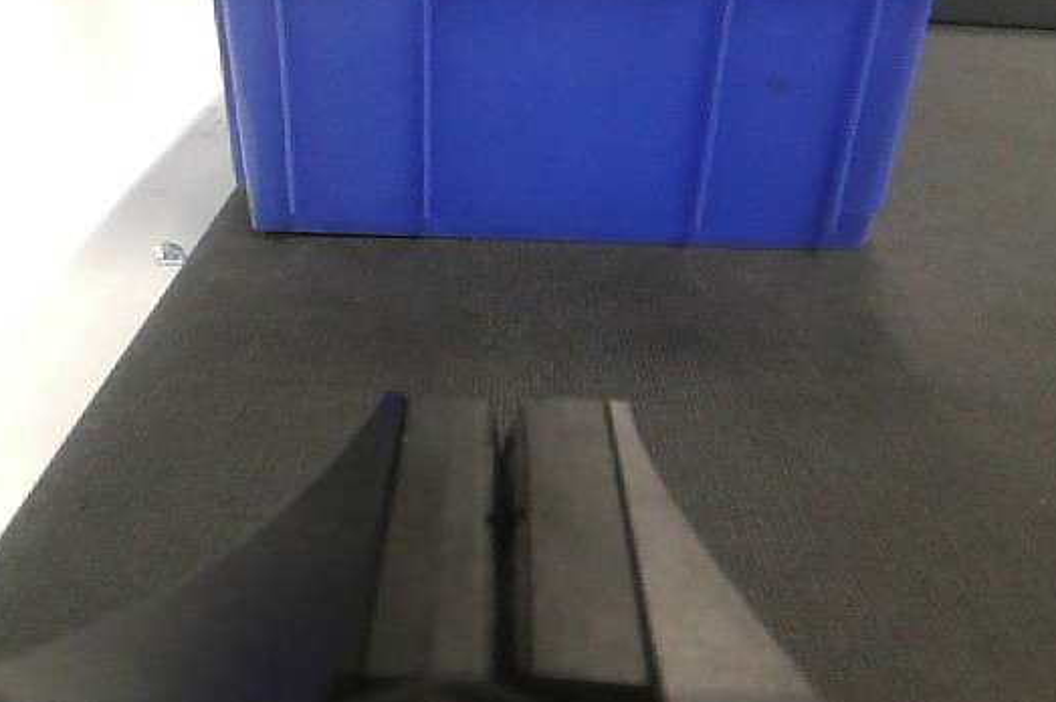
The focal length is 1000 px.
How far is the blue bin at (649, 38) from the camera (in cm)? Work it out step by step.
True size ≈ 32.4 cm
Edges: (216, 25), (922, 47)
Size in pixels = √((922 − 216)² + (47 − 25)²) = 706 px
Distance from the camera = focal length × true size / size in pixels = 1000 × 32.4 / 706 = 45.9 cm
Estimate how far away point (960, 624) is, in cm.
28.3
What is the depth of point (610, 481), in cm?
9.8
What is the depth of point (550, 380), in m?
0.390
